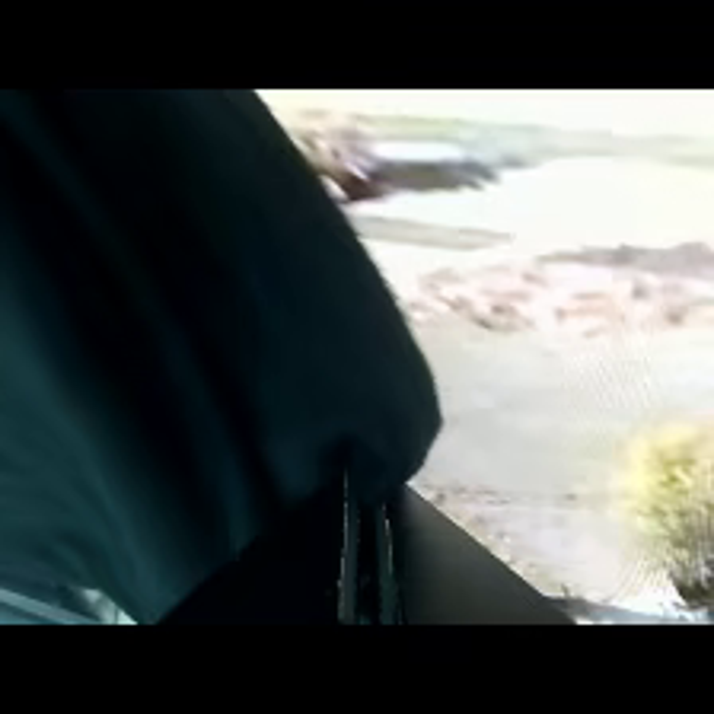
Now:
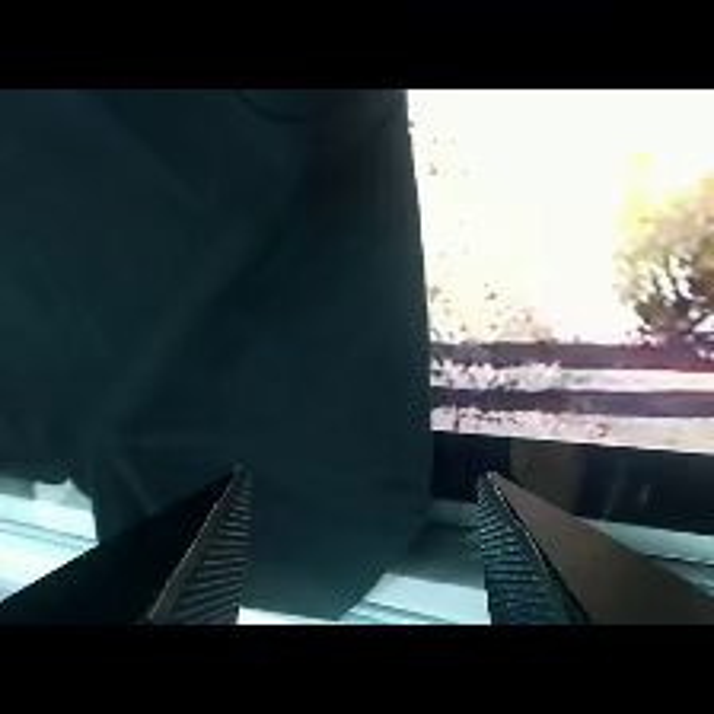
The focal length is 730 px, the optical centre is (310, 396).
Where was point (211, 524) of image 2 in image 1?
on the gripper
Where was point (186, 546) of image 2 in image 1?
on the gripper
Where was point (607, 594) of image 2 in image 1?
on the gripper
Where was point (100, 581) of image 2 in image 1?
on the gripper
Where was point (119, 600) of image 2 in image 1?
on the gripper
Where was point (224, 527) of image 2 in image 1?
on the gripper
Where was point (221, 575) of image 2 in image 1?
on the gripper
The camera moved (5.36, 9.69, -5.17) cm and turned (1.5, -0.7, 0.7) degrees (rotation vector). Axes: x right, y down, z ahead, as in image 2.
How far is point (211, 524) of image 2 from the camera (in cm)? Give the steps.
In image 1: it moves with the camera, so can't triangulate
Estimated depth ≈ 14.5 cm
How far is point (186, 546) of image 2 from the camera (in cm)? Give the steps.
In image 1: it moves with the camera, so can't triangulate
Estimated depth ≈ 13.4 cm
